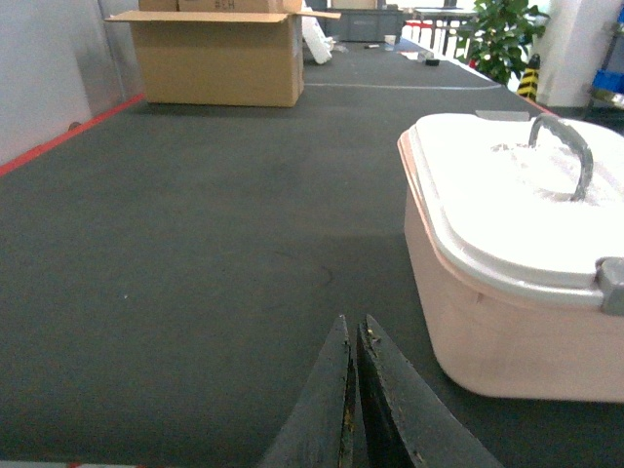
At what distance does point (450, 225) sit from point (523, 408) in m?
0.19

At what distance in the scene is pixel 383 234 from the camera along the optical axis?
566 mm

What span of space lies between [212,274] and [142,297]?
0.270 feet

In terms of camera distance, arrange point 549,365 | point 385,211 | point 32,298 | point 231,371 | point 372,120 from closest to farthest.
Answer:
point 549,365 < point 231,371 < point 32,298 < point 385,211 < point 372,120

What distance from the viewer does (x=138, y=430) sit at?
326 mm

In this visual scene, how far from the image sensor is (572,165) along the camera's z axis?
1.201 feet

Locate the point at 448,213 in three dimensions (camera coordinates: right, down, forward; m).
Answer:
(0.094, -0.021, 0.283)

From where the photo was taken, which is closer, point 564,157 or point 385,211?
point 564,157

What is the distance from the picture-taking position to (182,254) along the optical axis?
52.0 centimetres

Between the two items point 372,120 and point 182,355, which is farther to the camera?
point 372,120

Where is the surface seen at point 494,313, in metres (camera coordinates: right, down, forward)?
(0.118, 0.048, 0.261)

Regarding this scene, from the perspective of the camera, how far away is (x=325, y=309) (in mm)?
431

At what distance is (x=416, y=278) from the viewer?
44.8 cm

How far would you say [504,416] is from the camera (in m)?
0.33

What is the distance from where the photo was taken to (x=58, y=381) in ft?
1.17

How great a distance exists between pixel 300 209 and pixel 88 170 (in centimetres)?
44.9

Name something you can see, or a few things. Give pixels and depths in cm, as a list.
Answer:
- box (508,321): 26.1 cm

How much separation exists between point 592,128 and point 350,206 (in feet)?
1.11
